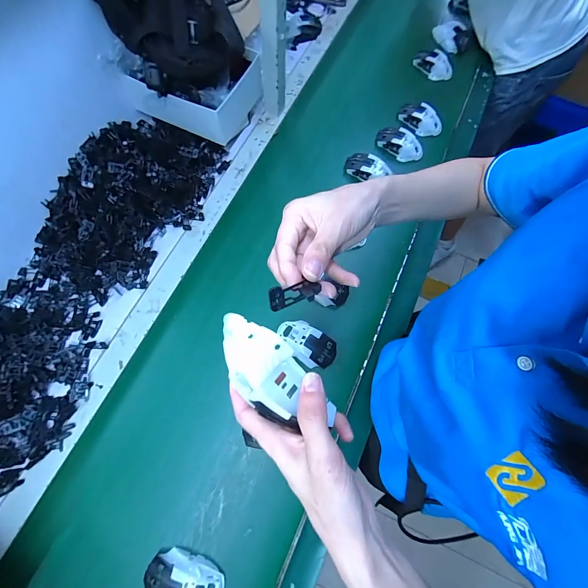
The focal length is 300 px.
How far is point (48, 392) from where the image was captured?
53.3 centimetres

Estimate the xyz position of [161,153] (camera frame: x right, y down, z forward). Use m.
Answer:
(-0.292, -0.309, 0.667)

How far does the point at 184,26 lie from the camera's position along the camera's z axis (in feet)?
1.780

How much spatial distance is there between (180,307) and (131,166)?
29.6 centimetres

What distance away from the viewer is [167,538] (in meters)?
0.535

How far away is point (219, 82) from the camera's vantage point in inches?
23.20

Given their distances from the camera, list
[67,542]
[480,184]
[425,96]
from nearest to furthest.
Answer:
[480,184] → [67,542] → [425,96]

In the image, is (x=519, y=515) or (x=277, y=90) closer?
(x=519, y=515)

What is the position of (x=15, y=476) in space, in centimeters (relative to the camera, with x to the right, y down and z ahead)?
(-45.6, 30.0, 49.6)

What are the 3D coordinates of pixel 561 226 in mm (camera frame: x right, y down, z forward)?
(200, -50, 227)

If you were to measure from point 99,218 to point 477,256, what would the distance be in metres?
1.503

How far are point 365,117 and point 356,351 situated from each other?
2.166ft

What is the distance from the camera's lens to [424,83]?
0.804m

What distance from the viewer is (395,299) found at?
0.625 m

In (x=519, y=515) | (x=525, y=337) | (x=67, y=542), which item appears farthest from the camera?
(x=67, y=542)

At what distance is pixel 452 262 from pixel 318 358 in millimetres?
1163

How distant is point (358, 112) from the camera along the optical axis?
84.5 cm

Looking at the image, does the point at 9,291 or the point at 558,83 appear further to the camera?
the point at 558,83

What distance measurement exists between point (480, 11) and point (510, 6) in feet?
0.394

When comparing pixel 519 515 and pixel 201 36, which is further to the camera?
pixel 201 36

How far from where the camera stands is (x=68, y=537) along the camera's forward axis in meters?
0.492

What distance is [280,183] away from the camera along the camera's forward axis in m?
0.752

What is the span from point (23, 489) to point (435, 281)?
152.0 cm
